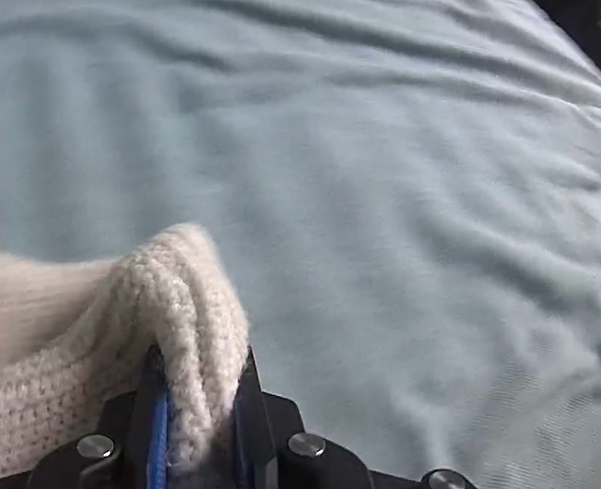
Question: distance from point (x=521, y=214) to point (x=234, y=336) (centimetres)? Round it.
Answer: 17 cm

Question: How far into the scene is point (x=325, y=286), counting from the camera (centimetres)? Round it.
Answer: 16 cm

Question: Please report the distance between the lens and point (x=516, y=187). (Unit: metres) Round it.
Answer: 0.22 m

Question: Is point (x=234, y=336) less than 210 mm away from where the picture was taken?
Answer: yes

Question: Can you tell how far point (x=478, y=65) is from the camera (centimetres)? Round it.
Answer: 27 cm

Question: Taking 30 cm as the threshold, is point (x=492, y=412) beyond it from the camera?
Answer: no

